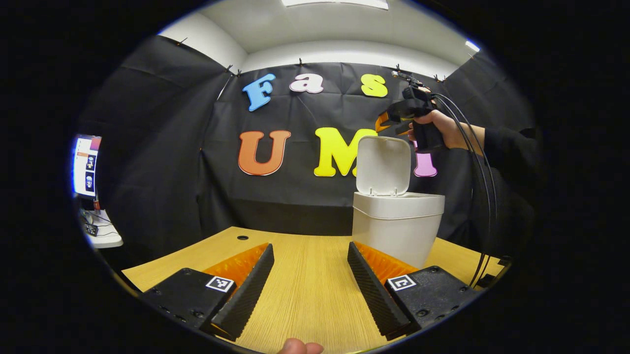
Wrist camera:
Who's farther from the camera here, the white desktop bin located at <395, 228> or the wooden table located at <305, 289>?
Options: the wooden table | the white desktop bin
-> the wooden table
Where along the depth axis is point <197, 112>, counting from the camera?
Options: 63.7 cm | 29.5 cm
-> 63.7 cm
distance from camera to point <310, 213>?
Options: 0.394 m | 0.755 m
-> 0.755 m
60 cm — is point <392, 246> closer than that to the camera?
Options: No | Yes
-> Yes
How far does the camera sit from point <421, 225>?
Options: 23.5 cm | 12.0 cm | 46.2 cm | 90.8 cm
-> 23.5 cm
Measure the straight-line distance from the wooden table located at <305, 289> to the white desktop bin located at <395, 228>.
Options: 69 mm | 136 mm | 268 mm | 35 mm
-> 268 mm
